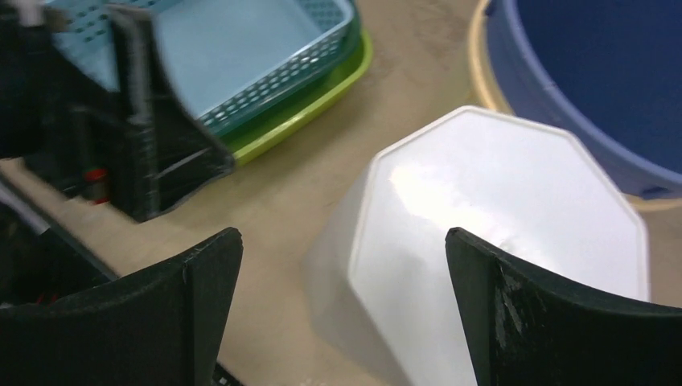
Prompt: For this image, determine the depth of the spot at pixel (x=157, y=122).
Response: Approx. 177 mm

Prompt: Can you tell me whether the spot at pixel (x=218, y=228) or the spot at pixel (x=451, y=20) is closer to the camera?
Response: The spot at pixel (x=218, y=228)

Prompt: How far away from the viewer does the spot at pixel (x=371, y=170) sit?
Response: Approx. 178 mm

